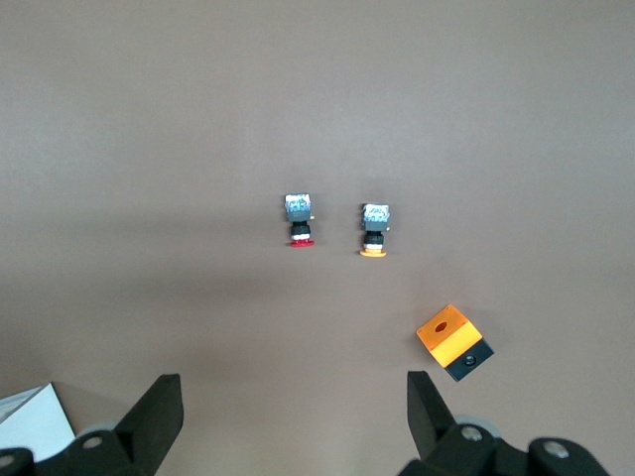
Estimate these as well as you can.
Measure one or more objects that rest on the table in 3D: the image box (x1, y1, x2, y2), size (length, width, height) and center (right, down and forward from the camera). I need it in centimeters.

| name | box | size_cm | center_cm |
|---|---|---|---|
| orange and black block | [417, 304, 494, 381] | [7.2, 7.0, 7.7] | [20.1, 15.2, 57.3] |
| small blue toy figure | [285, 193, 315, 248] | [7.7, 3.4, 2.8] | [-2.6, -2.6, 56.2] |
| small blue toy figure | [360, 203, 390, 258] | [7.7, 3.6, 2.8] | [8.3, -1.2, 56.7] |

